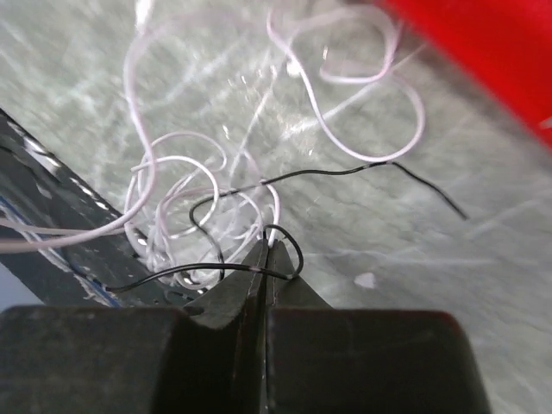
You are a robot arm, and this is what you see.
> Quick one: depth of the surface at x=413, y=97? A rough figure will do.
The surface at x=413, y=97 sits about 14 cm away.
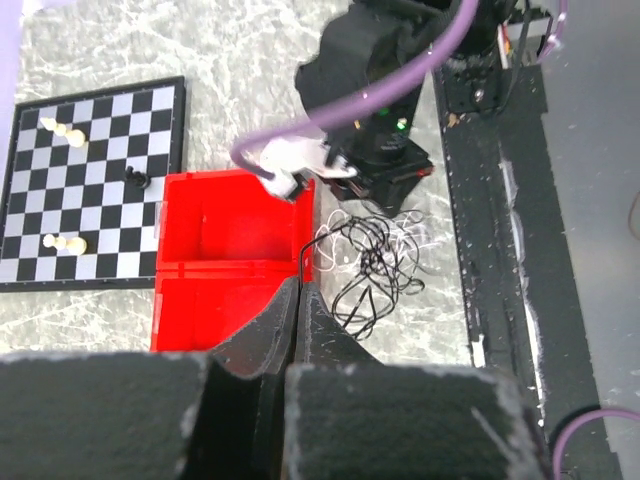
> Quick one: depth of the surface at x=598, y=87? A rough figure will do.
The surface at x=598, y=87 sits about 46 cm away.
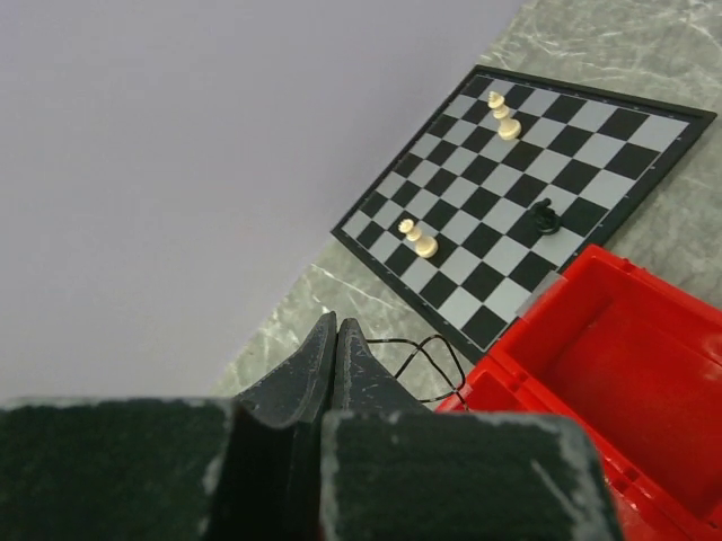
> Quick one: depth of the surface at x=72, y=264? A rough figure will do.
The surface at x=72, y=264 sits about 50 cm away.
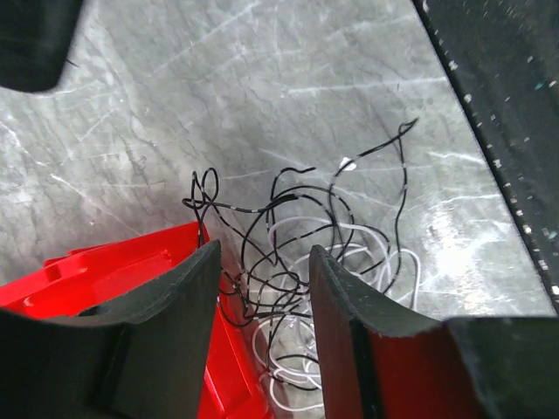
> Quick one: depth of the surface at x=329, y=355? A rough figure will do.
The surface at x=329, y=355 sits about 9 cm away.
